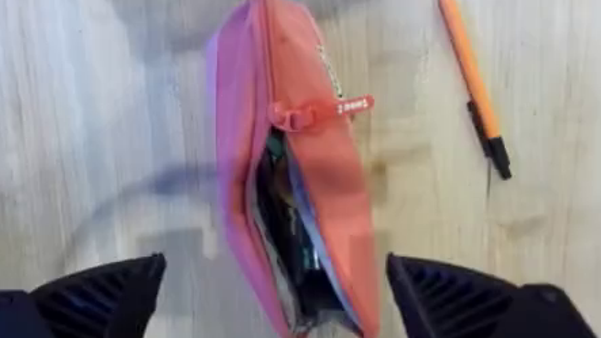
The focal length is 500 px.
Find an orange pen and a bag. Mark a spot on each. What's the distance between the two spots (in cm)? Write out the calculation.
Orange pen: at (485, 118), depth ≈ 36.1 cm
Bag: at (291, 175), depth ≈ 29.0 cm
Difference in the image plane ≈ 15.2 cm
Depth difference = 36.1 - 29.0 = 7.1 cm
Distance = sqrt(difference in the image plane^2 + depth difference^2) = sqrt(15.2^2 + 7.1^2) = 16.8 cm
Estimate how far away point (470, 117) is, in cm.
36.8
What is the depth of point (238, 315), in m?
0.38
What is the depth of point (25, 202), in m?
0.36
